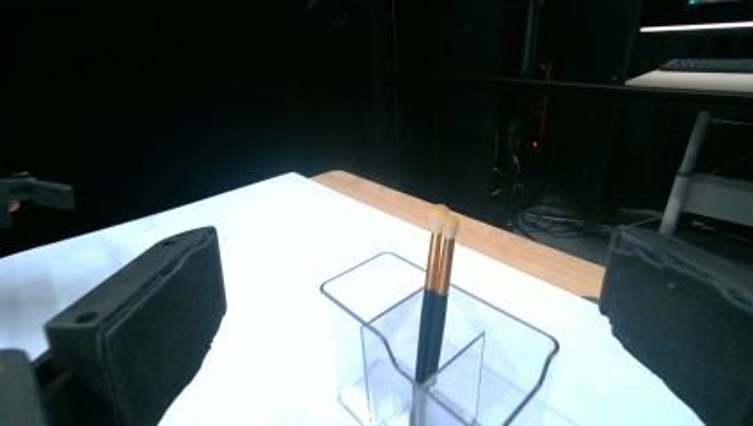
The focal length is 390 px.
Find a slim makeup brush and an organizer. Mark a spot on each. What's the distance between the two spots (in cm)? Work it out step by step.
Slim makeup brush: at (441, 210), depth ~ 24.4 cm
Organizer: at (482, 387), depth ~ 23.0 cm
Gap in the image plane ~ 10.9 cm
Depth gap = 24.4 - 23.0 = 1.4 cm
Total distance = sqrt(gap in the image plane**2 + depth gap**2) = sqrt(10.9**2 + 1.4**2) = 11.0 cm
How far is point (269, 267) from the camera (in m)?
0.452
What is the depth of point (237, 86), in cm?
124.3
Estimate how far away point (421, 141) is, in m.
1.707
